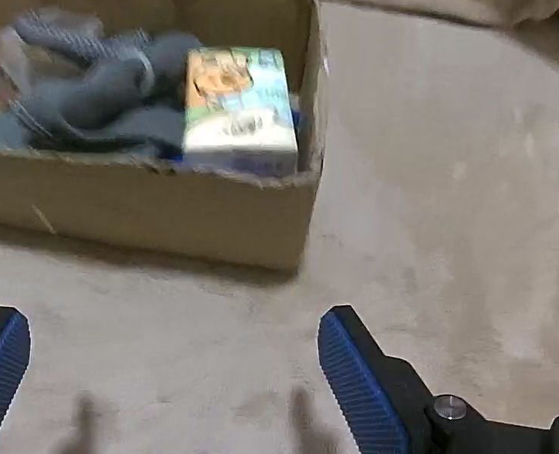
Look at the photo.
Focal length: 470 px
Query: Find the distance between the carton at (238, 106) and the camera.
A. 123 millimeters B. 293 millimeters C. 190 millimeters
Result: C
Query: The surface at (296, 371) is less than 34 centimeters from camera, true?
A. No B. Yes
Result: B
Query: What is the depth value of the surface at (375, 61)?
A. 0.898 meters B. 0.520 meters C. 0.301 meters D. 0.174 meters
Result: C
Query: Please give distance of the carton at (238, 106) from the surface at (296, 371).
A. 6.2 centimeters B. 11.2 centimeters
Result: B
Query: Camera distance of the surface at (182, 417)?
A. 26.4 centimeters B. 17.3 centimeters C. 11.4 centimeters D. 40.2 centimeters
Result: B
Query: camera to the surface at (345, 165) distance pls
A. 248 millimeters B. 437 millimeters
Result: A
